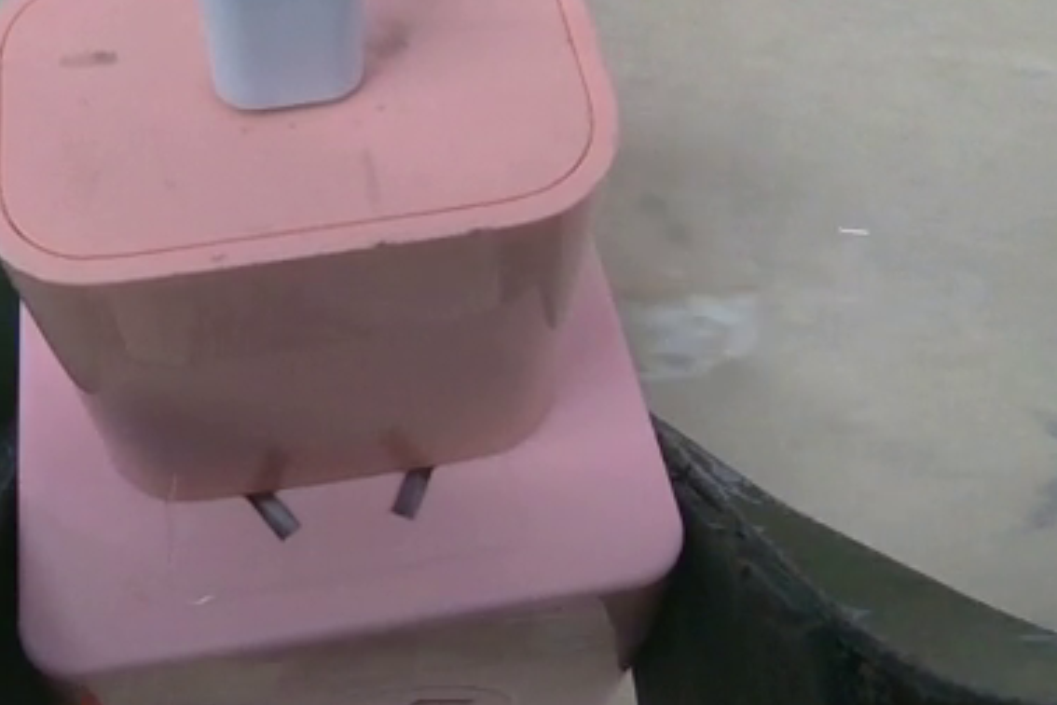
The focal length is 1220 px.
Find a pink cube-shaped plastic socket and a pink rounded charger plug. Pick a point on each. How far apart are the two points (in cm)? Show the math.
Pink cube-shaped plastic socket: pixel (479, 524), depth ≈ 10.6 cm
Pink rounded charger plug: pixel (283, 216), depth ≈ 8.2 cm
Difference in the image plane ≈ 3.1 cm
Depth difference = 10.6 - 8.2 = 2.4 cm
Straight-line distance = √(difference in the image plane² + depth difference²) = √(3.1² + 2.4²) = 3.9 cm
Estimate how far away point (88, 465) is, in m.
0.11
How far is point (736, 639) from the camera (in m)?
0.10
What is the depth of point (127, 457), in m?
0.10
